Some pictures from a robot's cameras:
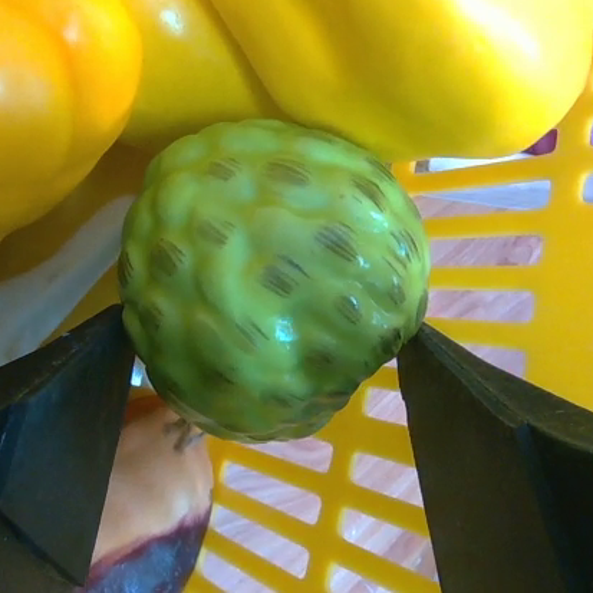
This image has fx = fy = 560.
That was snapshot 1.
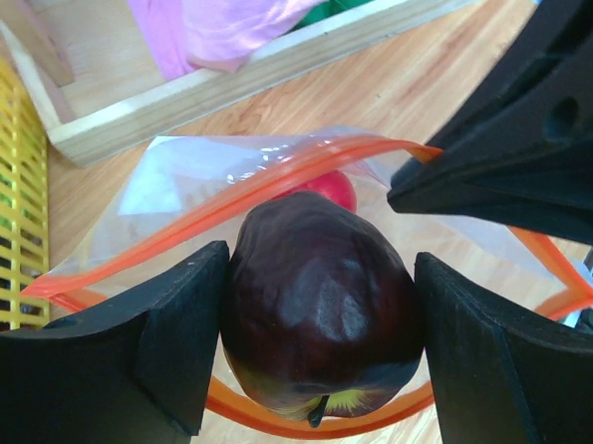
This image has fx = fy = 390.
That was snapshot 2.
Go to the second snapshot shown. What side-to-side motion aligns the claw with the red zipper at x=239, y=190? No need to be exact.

left by 2 cm

